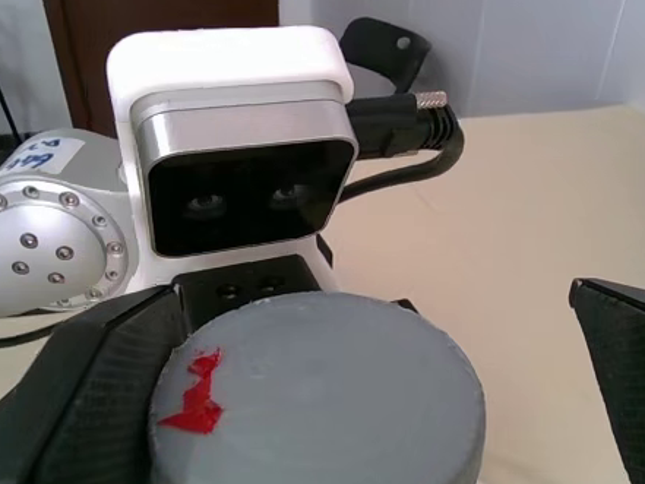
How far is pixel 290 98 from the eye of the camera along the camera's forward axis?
11.4cm

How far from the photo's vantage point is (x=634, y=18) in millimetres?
741

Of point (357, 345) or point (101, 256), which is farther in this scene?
point (101, 256)

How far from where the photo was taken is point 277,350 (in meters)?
0.09

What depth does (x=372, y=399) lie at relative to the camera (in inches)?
3.06

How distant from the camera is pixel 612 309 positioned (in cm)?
8.8

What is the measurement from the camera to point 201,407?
0.262 ft

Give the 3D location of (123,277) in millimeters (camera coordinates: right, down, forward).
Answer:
(-73, 13, 213)

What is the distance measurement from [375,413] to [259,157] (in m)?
0.06

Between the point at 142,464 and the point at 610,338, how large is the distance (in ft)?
0.23

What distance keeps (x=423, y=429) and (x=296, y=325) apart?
0.03 meters

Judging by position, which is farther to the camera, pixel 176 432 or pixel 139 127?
pixel 139 127

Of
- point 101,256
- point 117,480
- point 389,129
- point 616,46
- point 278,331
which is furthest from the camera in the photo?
point 616,46

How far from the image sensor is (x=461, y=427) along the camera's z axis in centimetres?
7.4

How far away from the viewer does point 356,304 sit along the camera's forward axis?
9.6cm

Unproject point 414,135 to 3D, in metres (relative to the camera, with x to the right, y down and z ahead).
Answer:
(0.024, -0.027, 0.148)

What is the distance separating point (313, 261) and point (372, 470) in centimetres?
9.3

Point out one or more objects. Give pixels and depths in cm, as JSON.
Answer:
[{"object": "lid", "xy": [315, 423], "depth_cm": 7.5}]
